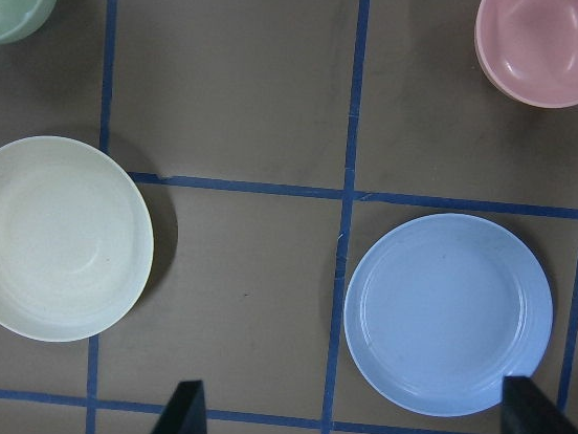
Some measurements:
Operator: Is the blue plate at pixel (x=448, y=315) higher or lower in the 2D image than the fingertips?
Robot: higher
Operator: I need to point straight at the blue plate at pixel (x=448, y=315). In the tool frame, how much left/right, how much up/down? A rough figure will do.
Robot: right 0.12 metres, down 0.07 metres
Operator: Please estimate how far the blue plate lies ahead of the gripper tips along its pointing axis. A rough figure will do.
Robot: 0.33 metres
